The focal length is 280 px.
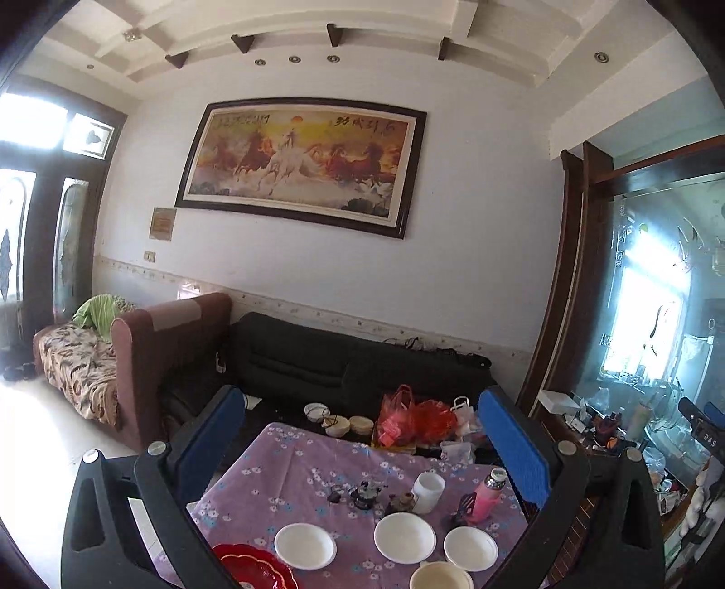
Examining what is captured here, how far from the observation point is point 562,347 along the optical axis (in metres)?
1.354

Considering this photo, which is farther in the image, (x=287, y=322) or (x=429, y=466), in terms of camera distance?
(x=287, y=322)

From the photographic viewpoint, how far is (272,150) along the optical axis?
1.801 metres

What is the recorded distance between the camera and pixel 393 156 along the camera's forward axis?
176.1 centimetres

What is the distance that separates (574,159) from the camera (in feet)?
4.530

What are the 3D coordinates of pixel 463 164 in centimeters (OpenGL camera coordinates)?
(73.8, 101.6, -173.8)

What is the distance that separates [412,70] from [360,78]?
43.6 centimetres

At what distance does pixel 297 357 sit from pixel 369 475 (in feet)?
3.543

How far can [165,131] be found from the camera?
181.7 cm

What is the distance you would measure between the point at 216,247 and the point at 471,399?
2138mm

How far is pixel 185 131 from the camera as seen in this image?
1815mm

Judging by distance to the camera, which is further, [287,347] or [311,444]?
[287,347]

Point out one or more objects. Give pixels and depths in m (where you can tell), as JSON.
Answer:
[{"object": "red plate", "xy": [254, 568]}, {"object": "counter", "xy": [290, 458], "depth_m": 0.758}]

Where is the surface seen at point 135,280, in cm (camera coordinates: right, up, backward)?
(-218.7, 24.0, -202.9)

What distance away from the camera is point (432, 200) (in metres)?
1.791

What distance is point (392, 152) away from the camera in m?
1.757

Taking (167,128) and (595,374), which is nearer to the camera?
(595,374)

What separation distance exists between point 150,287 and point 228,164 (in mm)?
1321
